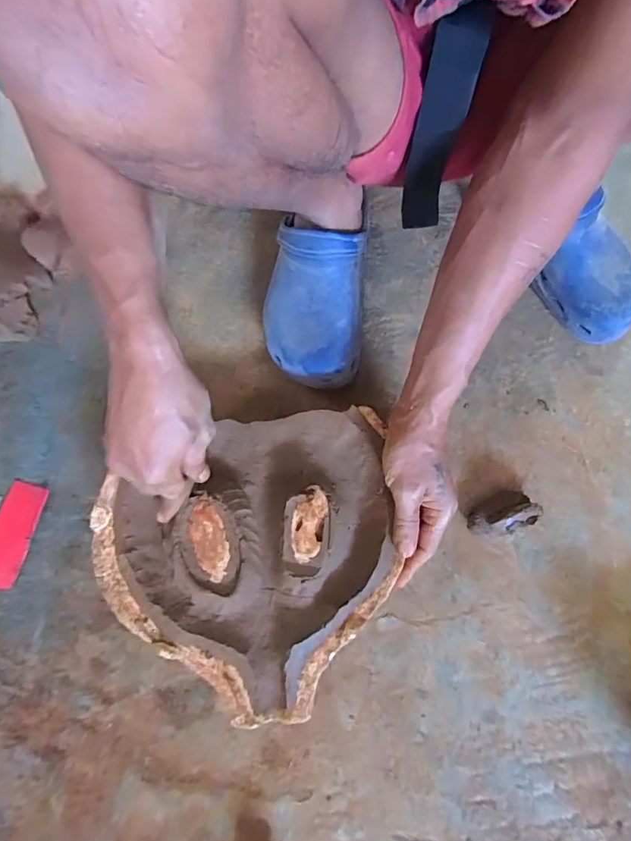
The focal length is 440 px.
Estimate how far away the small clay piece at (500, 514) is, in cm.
45.6
